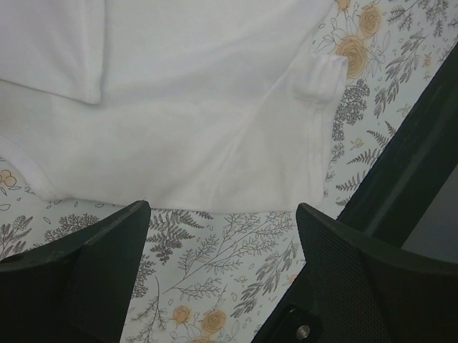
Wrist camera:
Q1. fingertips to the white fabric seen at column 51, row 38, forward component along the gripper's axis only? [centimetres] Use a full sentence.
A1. Along the gripper's pointing direction, the white fabric seen at column 51, row 38 lies ahead of the fingertips by 12.3 cm.

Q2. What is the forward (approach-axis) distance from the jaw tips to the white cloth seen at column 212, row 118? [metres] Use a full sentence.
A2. Counting only the direction the gripper points, the white cloth seen at column 212, row 118 is ahead of the jaw tips by 0.120 m.

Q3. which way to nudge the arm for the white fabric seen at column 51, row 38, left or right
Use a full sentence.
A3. The lateral correction needed for the white fabric seen at column 51, row 38 is to the left.

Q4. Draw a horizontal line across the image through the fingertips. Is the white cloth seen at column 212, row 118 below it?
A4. No.

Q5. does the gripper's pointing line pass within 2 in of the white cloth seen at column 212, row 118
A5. Yes

